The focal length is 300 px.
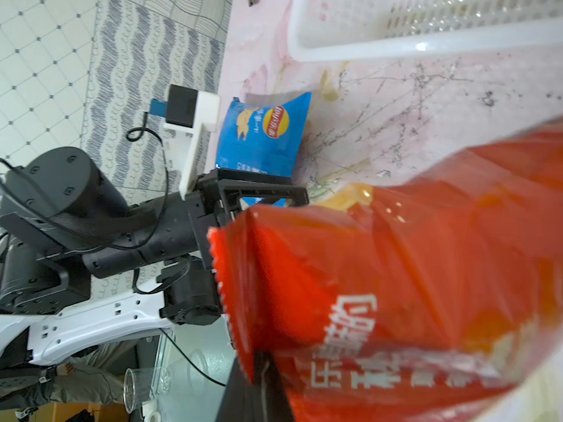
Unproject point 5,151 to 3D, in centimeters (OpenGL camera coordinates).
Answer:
(-50.3, 10.0, -48.9)

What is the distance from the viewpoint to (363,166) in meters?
0.368

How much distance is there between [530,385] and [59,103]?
2.411 feet

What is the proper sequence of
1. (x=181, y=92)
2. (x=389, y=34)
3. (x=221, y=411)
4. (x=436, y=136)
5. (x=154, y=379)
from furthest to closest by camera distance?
(x=154, y=379) → (x=389, y=34) → (x=436, y=136) → (x=181, y=92) → (x=221, y=411)

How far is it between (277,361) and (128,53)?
0.667 meters

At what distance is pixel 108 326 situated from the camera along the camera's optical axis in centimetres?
38.1

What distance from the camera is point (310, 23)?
0.320 m

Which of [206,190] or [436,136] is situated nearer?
[206,190]

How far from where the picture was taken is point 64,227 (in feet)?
0.668

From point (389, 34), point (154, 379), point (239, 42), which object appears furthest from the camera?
point (154, 379)

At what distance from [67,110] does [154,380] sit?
0.680 m

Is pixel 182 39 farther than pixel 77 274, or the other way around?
pixel 182 39

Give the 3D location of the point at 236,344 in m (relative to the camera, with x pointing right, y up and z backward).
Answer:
(-0.012, -0.032, -0.079)

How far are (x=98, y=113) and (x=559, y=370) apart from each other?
0.717 meters

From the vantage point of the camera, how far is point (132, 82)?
590 millimetres

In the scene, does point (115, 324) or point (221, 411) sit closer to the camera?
point (221, 411)

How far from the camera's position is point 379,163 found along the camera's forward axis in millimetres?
353

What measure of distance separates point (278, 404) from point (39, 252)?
0.255m

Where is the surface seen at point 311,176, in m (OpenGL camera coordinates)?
(0.041, 0.047, -0.431)

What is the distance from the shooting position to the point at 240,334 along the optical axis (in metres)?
0.081

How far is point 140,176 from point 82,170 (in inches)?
19.22

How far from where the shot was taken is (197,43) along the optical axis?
2.141 feet

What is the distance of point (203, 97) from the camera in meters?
0.249
